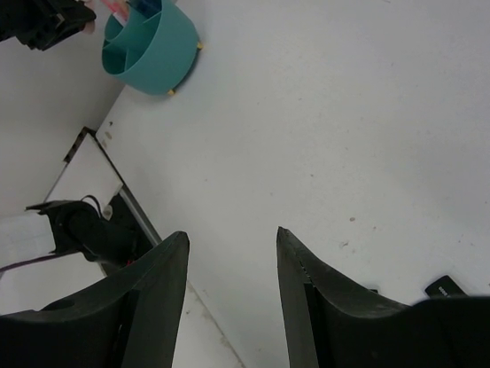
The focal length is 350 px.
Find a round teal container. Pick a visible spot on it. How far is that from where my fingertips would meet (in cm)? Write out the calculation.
Where the fingertips would meet: pixel (232, 237), depth ≈ 14.9 cm
Round teal container: pixel (149, 52), depth ≈ 49.9 cm
Forward = object depth − fingertip depth = 49.9 − 14.9 = 35.0 cm
Right of the fingertips ≈ -13.1 cm
Down from the fingertips ≈ -21.9 cm
Straight-line distance = √(forward² + right² + down²) = √(35.0² + (-13.1)² + (-21.9)²) = 43.3 cm
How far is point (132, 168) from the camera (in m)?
0.611
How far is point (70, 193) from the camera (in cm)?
71.6
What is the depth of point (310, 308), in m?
0.076
